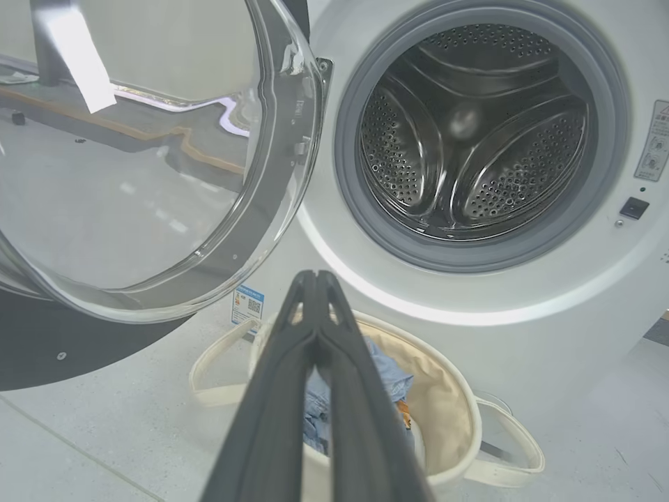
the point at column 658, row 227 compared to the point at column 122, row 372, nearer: the point at column 658, row 227
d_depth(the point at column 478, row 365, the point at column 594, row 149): 0.17 meters
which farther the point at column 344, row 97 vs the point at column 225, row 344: the point at column 225, row 344
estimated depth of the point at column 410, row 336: 0.54 meters
